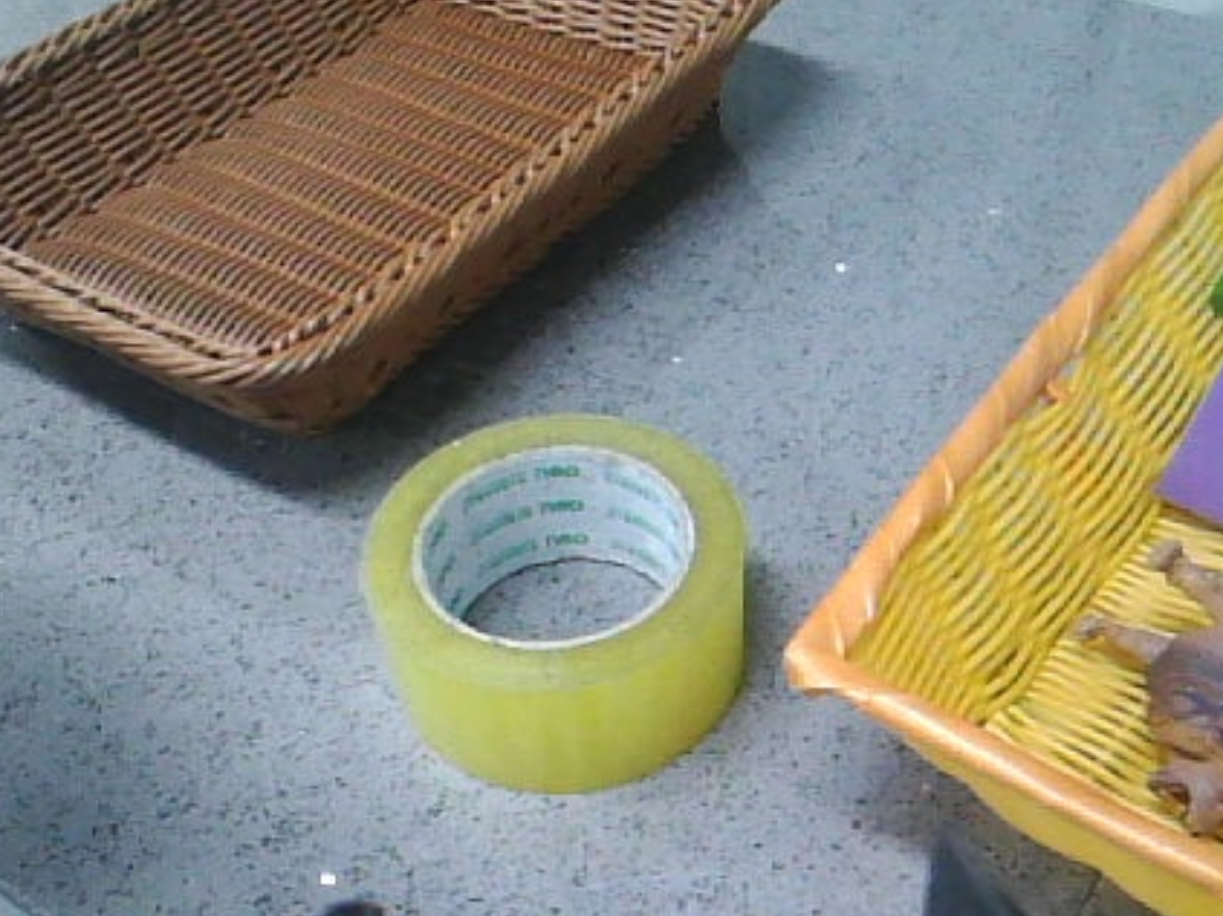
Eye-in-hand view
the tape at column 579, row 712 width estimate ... 10.3 centimetres
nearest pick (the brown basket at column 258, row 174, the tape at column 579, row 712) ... the tape
